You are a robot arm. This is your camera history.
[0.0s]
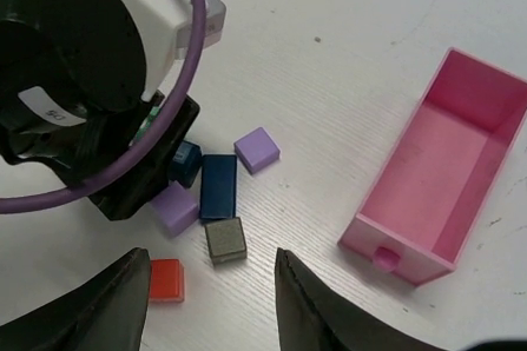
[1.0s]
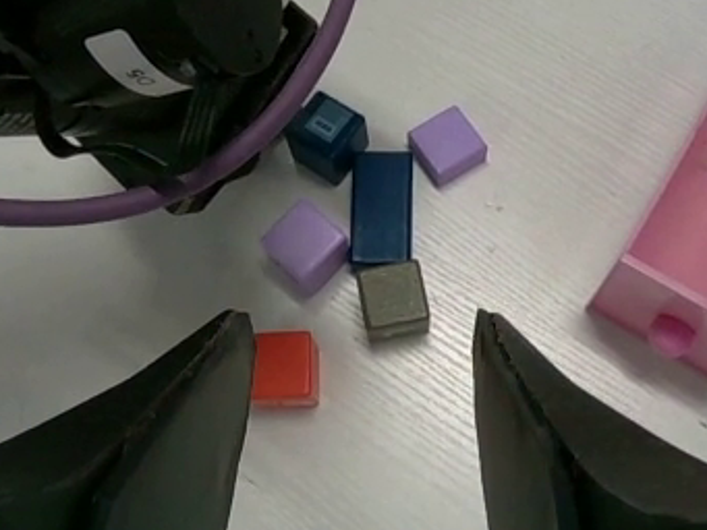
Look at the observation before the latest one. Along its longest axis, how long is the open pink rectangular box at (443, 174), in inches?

7.1

